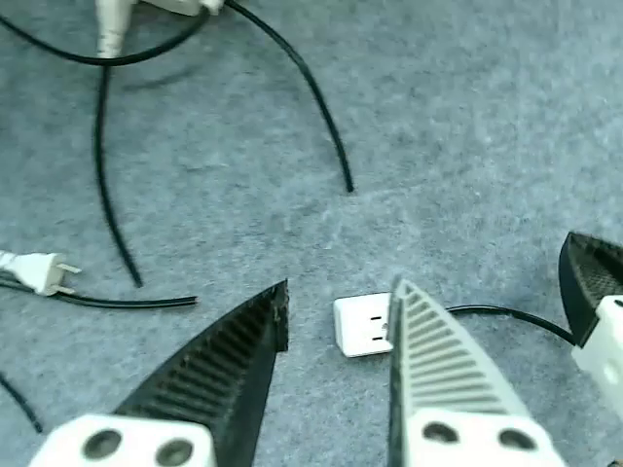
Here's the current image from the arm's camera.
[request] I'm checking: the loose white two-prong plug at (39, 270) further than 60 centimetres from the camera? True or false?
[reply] False
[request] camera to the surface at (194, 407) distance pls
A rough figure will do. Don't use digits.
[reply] Eight centimetres
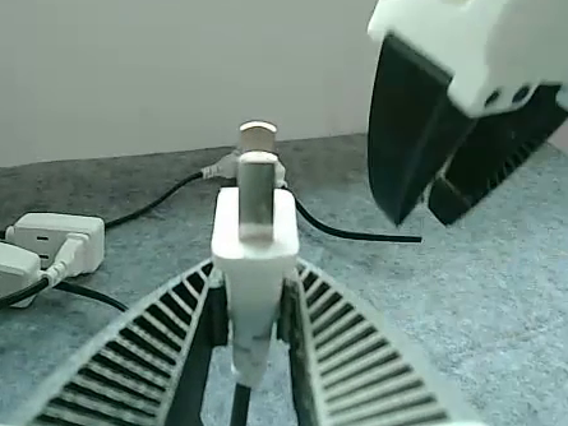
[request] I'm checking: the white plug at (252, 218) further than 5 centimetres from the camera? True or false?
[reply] True
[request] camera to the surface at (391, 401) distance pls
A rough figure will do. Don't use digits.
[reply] Eight centimetres
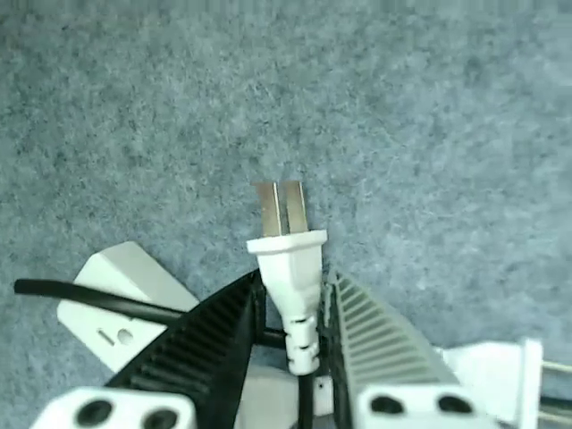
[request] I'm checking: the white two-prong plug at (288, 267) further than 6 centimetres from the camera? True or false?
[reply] True
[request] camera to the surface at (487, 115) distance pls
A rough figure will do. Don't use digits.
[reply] Ten centimetres
